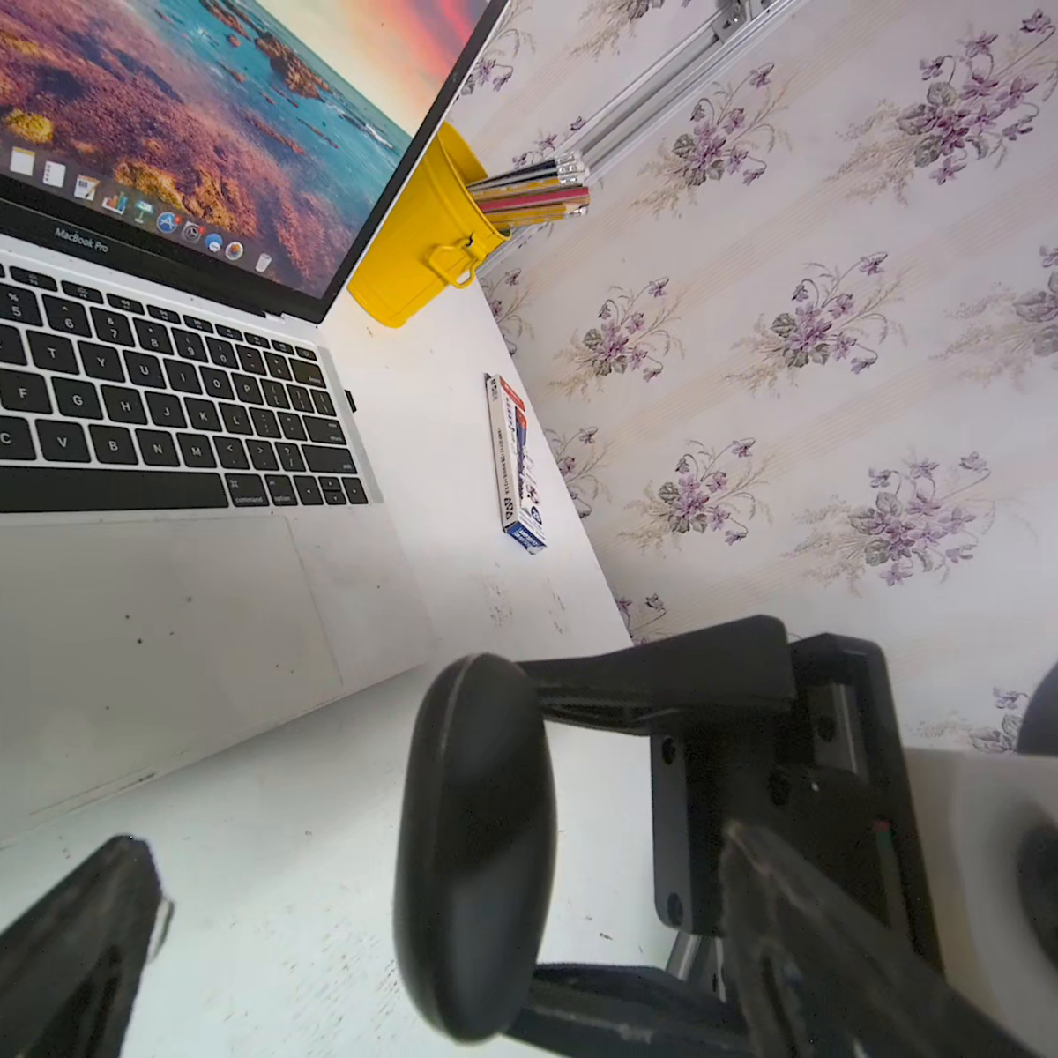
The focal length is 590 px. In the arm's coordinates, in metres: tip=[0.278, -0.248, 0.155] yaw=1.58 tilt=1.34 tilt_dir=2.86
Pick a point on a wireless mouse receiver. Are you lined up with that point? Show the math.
Wireless mouse receiver: pixel (349, 399)
Where the gripper would land, going straight down: (52, 958)
Error right in the picture ≈ 0.063 m
Error up in the picture ≈ 0.291 m
Picture right, in the arm's axes = (cos(yaw), sin(yaw)) = (cos(1.58), sin(1.58)) = (-0.009, 1.000)
Picture up, in the arm's axes = (-sin(yaw), cos(yaw)) = (-1.000, -0.009)
Move = error right * picture right + error up * picture up = 0.063 * (-0.009, 1.000) + 0.291 * (-1.000, -0.009) = (-0.292, 0.060) m
Goal = tip + move = (0.278, -0.248) + (-0.292, 0.060) = (-0.014, -0.188) m
Length of the move = sqrt((-0.292)^2 + 0.060^2) = 0.298 m
Lined up (within 0.02 m)? 0.298 >= 0.02, so no
